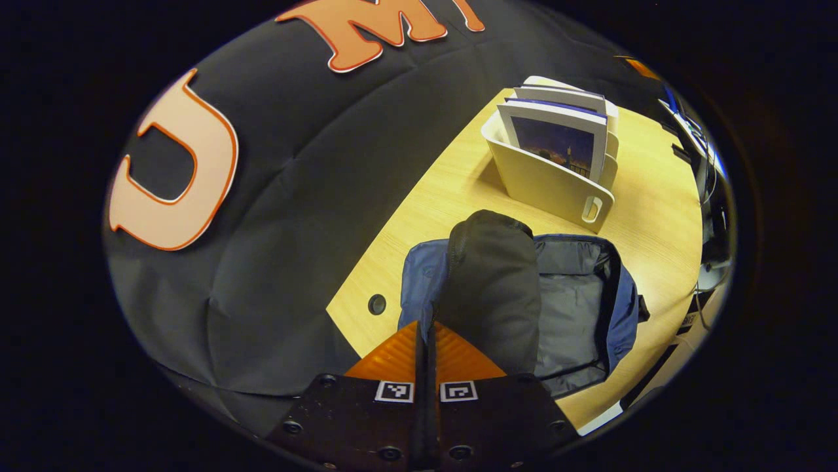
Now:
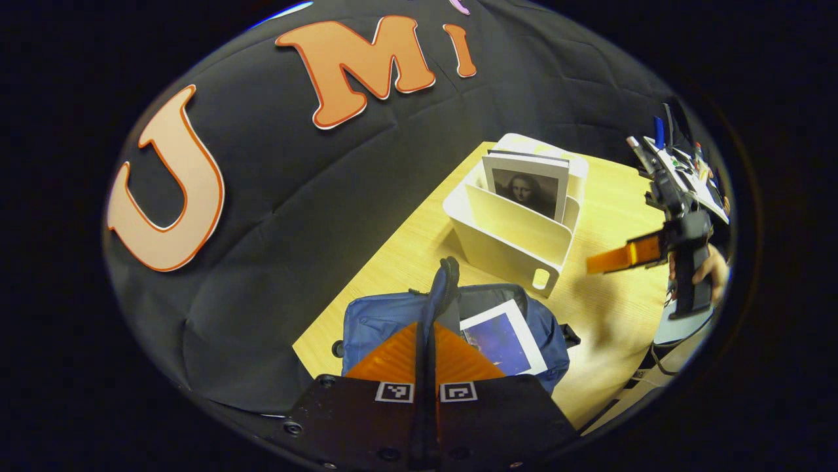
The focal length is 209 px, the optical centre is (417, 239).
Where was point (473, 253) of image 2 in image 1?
[516, 185]
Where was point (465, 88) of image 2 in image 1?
[477, 40]
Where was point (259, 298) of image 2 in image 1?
[286, 257]
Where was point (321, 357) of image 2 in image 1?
[357, 317]
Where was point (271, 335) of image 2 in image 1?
[301, 300]
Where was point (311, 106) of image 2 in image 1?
[325, 55]
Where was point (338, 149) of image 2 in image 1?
[359, 90]
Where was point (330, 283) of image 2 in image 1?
[363, 233]
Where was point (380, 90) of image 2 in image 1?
[394, 38]
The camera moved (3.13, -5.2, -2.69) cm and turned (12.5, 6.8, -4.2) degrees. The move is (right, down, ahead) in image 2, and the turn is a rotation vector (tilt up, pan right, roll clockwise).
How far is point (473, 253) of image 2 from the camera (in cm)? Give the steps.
Match in image 1: (516, 185)
Lens distortion: too large to triangulate
Depth by eye ≈ 42.1 cm
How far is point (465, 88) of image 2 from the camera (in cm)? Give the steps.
Match in image 1: (477, 40)
Lens distortion: too large to triangulate
Depth by eye ≈ 52.8 cm
